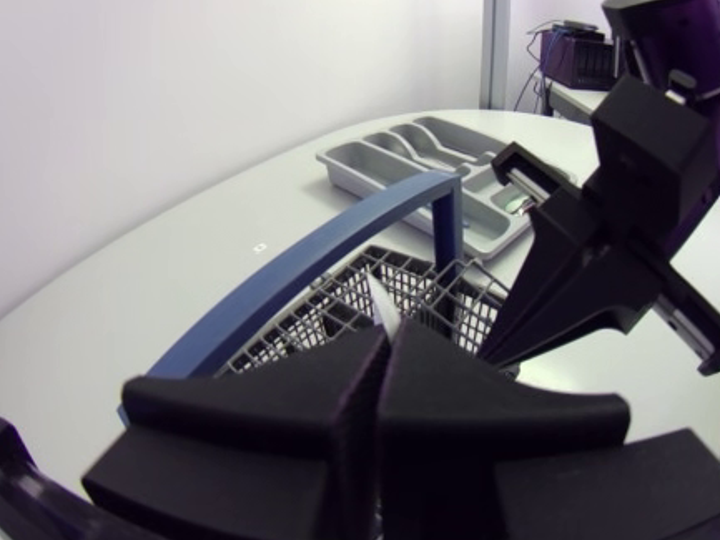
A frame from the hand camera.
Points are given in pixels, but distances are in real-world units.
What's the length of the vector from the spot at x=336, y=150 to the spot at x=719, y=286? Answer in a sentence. The real-world distance between the spot at x=336, y=150 and the spot at x=719, y=286 is approximately 25.8 inches.
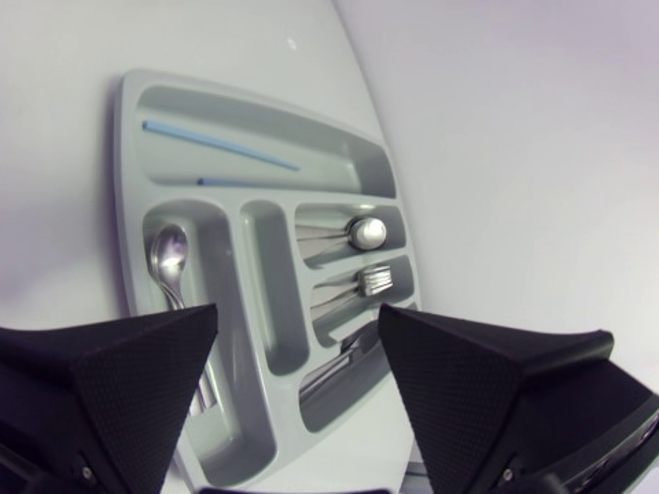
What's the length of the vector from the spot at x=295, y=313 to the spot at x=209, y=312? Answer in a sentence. The real-world distance between the spot at x=295, y=313 and the spot at x=209, y=312 is approximately 5.3 inches.
